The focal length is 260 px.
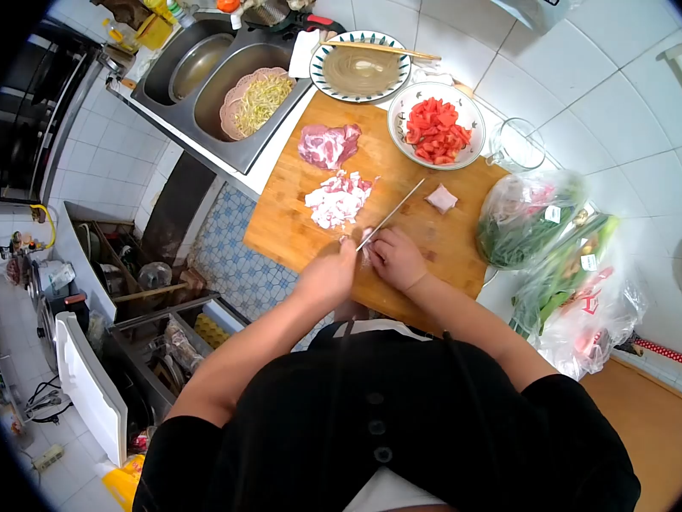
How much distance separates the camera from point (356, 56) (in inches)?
17.44

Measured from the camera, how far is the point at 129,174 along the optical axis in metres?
1.179

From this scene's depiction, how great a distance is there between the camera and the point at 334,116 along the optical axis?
47.0 cm

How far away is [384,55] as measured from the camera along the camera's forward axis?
0.431m

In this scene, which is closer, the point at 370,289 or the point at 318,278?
the point at 318,278

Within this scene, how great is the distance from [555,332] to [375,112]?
1.883 feet

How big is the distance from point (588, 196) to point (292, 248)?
0.680m

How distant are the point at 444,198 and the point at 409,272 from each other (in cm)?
15.4

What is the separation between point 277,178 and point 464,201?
1.201 feet

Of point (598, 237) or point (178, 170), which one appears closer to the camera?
point (598, 237)

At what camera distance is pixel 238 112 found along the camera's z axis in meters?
0.665

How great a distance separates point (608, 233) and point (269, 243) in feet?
2.445

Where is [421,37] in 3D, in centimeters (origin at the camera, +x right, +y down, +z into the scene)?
(14.9, -44.2, 37.6)

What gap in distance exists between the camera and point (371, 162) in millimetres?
473

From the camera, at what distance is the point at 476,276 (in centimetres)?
45.5

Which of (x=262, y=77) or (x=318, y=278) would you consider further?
(x=262, y=77)

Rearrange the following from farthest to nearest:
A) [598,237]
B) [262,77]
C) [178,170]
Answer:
1. [178,170]
2. [262,77]
3. [598,237]

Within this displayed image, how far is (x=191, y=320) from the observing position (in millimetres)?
1410

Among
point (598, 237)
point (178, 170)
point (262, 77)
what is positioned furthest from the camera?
point (178, 170)

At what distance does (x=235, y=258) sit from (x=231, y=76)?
3.245 feet

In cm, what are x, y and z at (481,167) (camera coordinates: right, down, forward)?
(27.0, -17.4, 43.8)

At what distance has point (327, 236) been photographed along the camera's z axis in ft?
1.612

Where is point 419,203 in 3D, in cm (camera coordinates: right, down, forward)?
(14.6, -9.9, 47.0)
